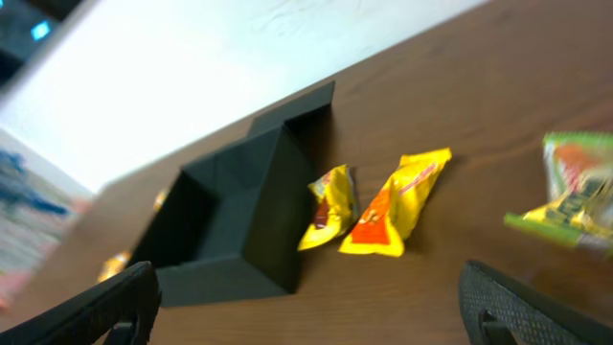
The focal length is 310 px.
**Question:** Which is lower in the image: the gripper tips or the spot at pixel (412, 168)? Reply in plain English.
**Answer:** In the image, the gripper tips appear lower than the spot at pixel (412, 168).

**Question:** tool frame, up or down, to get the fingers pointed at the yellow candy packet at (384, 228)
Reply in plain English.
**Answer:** For pointing at the yellow candy packet at (384, 228), the required vertical shift in the tool frame is down.

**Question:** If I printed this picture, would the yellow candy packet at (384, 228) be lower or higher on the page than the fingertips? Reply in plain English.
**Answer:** The yellow candy packet at (384, 228) is higher in the picture.

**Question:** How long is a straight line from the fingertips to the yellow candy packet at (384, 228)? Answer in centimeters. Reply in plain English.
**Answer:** The yellow candy packet at (384, 228) lies roughly 16.9 cm from the fingertips.

